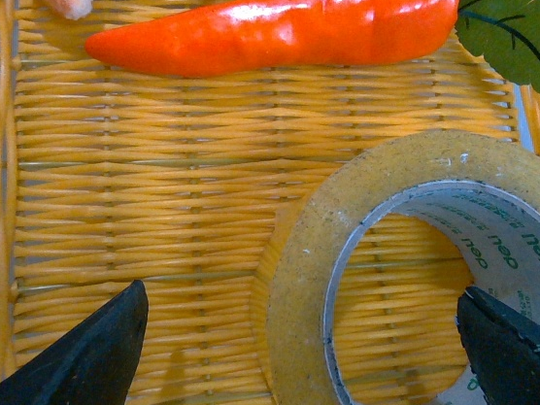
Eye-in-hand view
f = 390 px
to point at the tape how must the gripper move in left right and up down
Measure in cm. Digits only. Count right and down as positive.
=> (+6.2, -1.5)
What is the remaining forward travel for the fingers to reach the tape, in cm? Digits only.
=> 2.2
